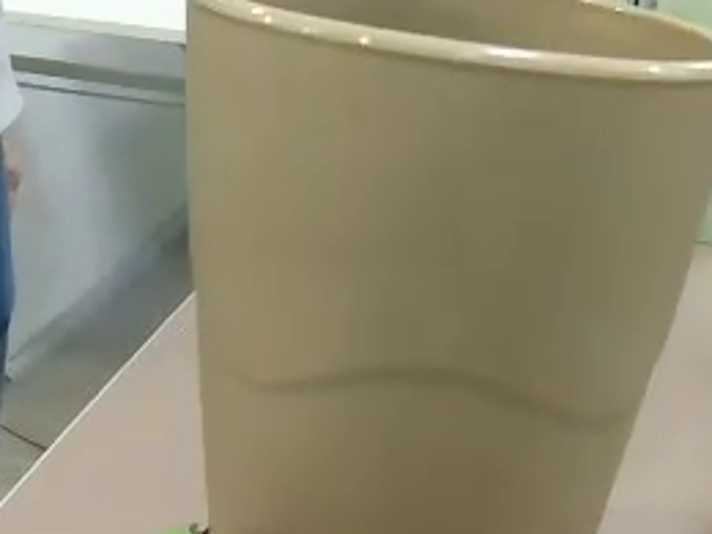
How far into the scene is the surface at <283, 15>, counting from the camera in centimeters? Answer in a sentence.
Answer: Its depth is about 11.6 centimetres.
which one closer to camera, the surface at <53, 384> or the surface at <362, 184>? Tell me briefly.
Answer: The surface at <362, 184>, I think.
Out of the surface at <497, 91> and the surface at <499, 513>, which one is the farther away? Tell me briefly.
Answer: Farther: the surface at <499, 513>
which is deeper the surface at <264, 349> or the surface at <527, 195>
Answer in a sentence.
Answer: It's the surface at <264, 349>.
